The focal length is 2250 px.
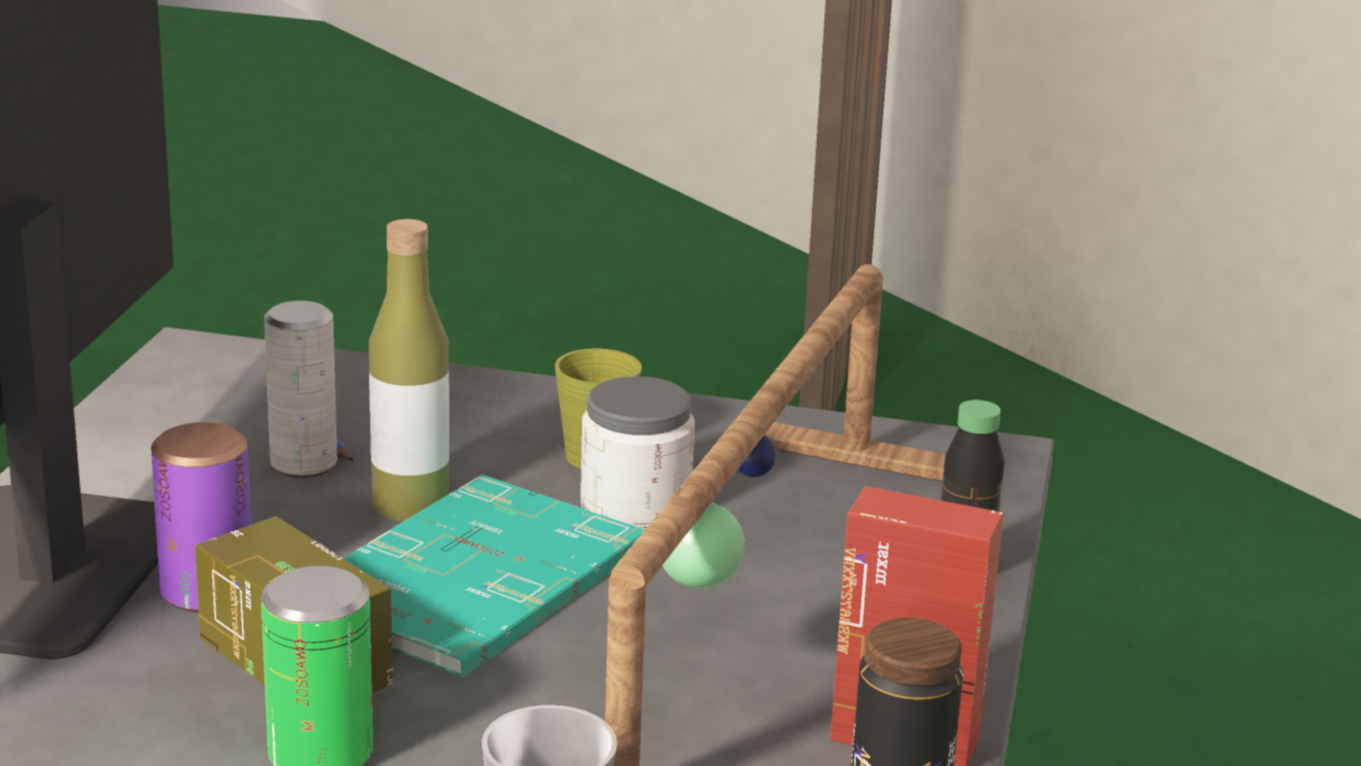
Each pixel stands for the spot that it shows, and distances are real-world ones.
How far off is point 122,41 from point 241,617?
466 mm

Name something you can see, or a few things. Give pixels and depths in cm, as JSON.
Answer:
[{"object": "can", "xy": [300, 388], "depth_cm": 175.6}]

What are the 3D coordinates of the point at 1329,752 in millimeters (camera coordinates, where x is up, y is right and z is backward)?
(-498, 874, -3032)

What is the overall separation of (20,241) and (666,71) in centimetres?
348.9

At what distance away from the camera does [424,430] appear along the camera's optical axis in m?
1.704

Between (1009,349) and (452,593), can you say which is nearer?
(452,593)

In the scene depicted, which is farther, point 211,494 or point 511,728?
point 211,494

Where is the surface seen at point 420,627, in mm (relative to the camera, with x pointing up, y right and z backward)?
(-170, -181, -1563)

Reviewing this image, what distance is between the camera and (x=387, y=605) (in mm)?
1492

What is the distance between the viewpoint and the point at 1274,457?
377.7cm

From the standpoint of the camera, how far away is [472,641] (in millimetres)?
1549

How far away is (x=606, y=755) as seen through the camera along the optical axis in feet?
4.265

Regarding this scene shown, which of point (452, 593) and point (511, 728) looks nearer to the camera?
point (511, 728)

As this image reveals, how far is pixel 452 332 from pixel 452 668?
2707 mm

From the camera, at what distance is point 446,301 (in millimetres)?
4352

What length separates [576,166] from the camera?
5.104 meters

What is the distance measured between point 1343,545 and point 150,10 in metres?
2.414

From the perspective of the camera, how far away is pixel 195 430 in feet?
5.209
